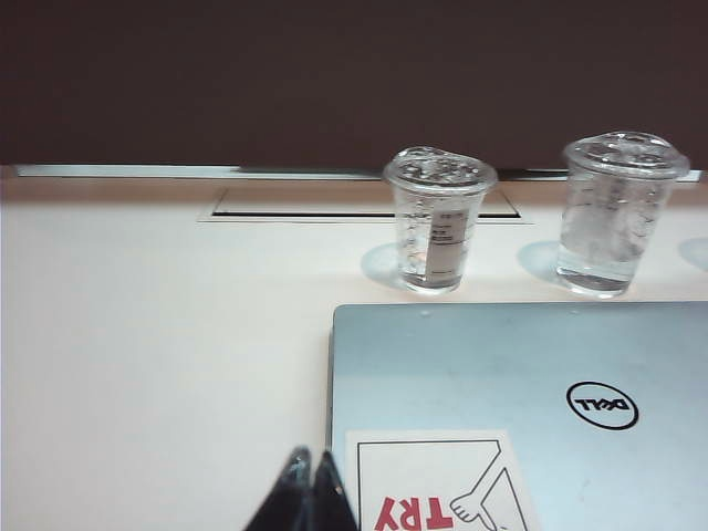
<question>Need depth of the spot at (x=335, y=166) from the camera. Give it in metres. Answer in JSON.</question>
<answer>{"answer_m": 0.724}</answer>
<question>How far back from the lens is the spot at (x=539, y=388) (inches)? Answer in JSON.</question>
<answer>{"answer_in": 12.6}</answer>
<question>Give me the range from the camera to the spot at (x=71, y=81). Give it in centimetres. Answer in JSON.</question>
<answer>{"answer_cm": 65.0}</answer>
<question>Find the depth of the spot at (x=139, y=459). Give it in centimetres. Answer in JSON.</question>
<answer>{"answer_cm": 29.0}</answer>
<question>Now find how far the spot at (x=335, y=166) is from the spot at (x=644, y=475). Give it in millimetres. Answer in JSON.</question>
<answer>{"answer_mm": 557}</answer>
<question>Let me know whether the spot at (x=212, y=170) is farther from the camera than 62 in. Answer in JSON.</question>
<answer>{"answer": false}</answer>
